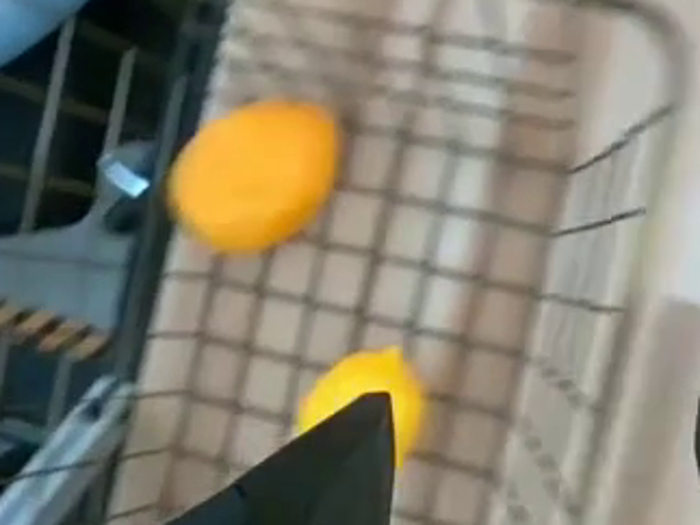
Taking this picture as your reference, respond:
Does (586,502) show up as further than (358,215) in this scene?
No

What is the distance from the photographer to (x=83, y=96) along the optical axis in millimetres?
370

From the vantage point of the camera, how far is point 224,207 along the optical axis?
298mm

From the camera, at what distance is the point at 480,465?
1.008ft

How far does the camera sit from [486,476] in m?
0.306

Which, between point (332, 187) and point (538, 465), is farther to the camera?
point (332, 187)

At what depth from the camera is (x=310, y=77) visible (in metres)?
0.338

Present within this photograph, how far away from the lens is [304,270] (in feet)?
1.103

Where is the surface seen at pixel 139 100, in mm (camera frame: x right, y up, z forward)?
(-96, 75, 360)

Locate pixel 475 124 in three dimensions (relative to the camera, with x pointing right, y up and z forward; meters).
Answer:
(0.057, 0.061, 0.313)

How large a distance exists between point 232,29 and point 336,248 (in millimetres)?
114

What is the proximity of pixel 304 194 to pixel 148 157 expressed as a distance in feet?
0.322

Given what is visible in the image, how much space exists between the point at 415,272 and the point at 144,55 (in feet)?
0.544

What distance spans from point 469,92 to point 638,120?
7.6 cm

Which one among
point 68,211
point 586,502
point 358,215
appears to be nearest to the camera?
point 586,502

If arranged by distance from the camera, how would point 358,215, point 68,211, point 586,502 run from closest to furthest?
point 586,502 → point 358,215 → point 68,211

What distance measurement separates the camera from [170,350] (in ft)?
1.167

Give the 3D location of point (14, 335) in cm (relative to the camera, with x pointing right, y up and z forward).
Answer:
(-15.9, -3.6, 37.1)

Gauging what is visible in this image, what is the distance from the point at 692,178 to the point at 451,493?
6.90 inches

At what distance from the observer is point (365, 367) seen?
28.6 centimetres

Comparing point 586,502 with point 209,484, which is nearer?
point 586,502

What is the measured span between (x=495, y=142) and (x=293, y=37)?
0.350 feet

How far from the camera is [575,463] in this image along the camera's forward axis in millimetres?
294
